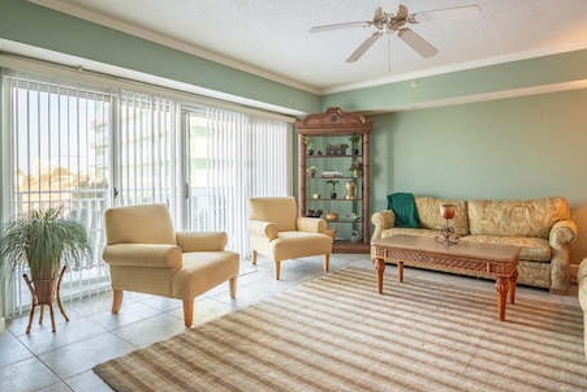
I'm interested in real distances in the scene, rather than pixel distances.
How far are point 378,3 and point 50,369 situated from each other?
11.1 ft

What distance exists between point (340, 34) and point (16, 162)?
10.0ft

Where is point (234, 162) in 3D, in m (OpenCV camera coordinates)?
(-0.81, -0.48, 4.76)

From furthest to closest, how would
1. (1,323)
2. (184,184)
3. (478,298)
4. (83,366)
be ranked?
1. (184,184)
2. (478,298)
3. (1,323)
4. (83,366)

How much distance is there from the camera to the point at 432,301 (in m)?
3.16

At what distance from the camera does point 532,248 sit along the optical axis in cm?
347

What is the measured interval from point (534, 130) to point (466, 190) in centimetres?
108

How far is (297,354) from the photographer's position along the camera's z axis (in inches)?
89.5

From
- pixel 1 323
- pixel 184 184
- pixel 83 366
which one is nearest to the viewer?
pixel 83 366

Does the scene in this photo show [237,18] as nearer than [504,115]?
Yes

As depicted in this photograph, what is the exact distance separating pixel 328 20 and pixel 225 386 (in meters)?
2.88

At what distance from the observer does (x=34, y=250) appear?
2563 millimetres

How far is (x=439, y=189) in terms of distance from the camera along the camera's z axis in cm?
486

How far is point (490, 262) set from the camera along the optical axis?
108 inches

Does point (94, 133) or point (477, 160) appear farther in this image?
point (477, 160)

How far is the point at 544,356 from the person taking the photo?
2194 mm

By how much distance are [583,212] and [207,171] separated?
14.8 ft

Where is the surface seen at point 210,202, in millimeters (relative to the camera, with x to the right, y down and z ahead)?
(-1072, 73, 4437)

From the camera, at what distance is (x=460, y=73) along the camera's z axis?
416cm

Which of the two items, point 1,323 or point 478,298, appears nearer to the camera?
point 1,323

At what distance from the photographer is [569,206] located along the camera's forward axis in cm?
397

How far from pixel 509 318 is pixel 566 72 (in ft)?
8.77

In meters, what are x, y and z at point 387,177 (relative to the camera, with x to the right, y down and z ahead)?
(1.48, -0.30, 5.33)
